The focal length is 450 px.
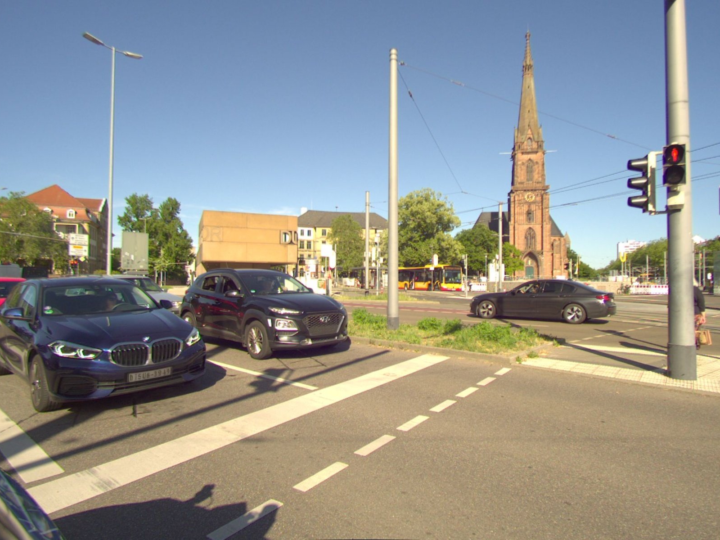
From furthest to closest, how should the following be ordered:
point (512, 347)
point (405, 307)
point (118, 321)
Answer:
point (405, 307), point (512, 347), point (118, 321)

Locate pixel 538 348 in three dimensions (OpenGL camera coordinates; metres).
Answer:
(3.36, -1.44, -8.42)

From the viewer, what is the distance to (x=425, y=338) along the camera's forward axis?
32.2 feet

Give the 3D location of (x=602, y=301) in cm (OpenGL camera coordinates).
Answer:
(768, -98, -1412)

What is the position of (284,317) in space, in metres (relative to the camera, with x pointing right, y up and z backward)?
(-1.24, -0.76, -7.39)

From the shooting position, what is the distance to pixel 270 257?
44959 mm

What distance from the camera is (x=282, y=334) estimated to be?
7.39 meters

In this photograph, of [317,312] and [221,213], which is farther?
[221,213]

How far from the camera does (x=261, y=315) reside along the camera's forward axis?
7.38m

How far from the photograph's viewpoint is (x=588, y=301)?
561 inches

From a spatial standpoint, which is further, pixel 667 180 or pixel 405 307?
pixel 405 307

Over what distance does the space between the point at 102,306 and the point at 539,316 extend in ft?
43.0

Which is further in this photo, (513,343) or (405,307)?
(405,307)

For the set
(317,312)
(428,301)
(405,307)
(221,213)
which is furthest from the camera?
(221,213)

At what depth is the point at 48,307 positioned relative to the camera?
6626 millimetres

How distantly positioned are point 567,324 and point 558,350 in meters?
6.01

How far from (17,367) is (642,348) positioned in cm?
1141

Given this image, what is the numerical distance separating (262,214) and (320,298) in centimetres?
3797

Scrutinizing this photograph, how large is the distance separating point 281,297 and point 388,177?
4.91 m

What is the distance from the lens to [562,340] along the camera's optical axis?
986 centimetres

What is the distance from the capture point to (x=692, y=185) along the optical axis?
6.09 meters

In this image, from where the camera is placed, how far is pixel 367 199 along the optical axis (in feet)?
99.7

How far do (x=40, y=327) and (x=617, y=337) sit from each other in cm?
1195
